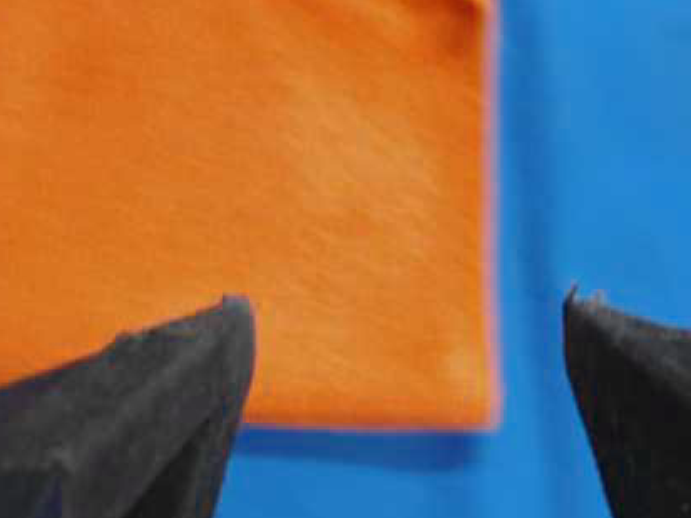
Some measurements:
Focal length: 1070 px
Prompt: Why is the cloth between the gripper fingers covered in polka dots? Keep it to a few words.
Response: It's plain, no polka dots.

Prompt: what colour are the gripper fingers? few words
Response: Dark grey

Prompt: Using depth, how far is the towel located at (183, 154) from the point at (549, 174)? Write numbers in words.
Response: Eleven centimetres.

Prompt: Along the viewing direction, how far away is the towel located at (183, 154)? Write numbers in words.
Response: Thirty-two centimetres.

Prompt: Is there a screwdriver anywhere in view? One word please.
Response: No

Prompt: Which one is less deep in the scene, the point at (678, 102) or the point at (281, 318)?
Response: The point at (281, 318).

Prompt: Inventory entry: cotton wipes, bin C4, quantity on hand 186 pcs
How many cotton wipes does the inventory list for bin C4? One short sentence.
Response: The inventory lists 186 pcs of cotton wipes in bin C4.

